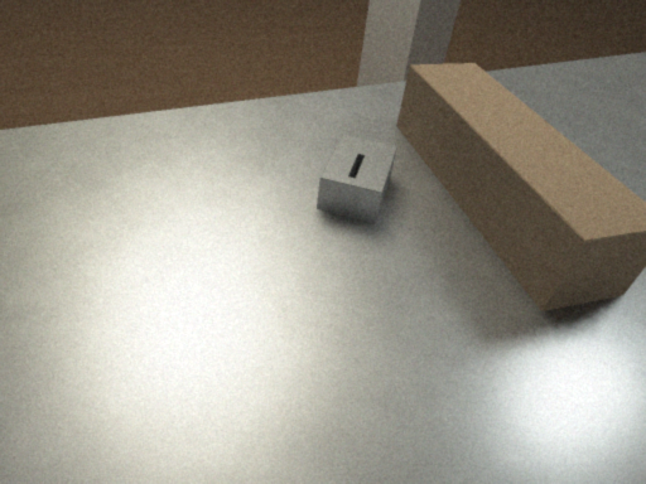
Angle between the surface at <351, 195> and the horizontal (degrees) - 90°
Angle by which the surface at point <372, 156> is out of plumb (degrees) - 90°
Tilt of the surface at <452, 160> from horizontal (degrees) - 90°
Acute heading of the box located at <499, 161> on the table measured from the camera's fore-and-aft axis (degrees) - 22°
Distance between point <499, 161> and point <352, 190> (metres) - 0.11 metres
